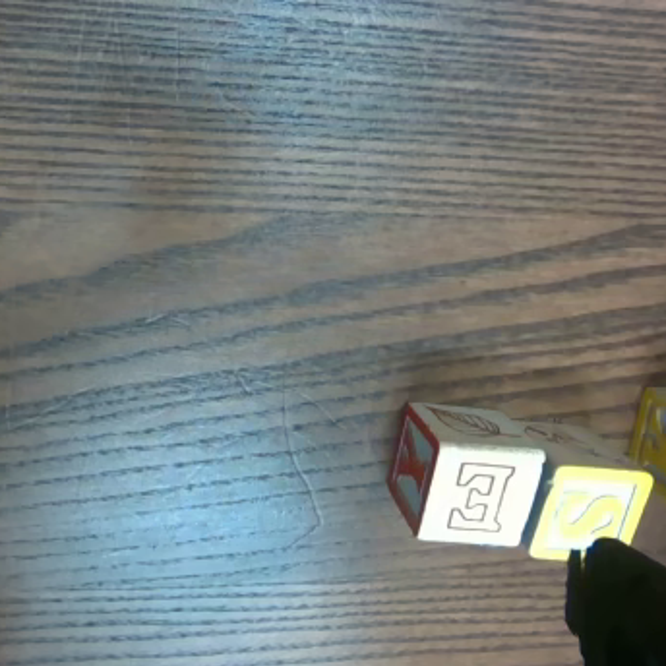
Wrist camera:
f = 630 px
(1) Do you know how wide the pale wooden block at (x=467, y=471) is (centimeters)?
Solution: I'd estimate 4.0 centimeters.
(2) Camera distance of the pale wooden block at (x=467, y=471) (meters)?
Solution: Close to 0.167 meters.
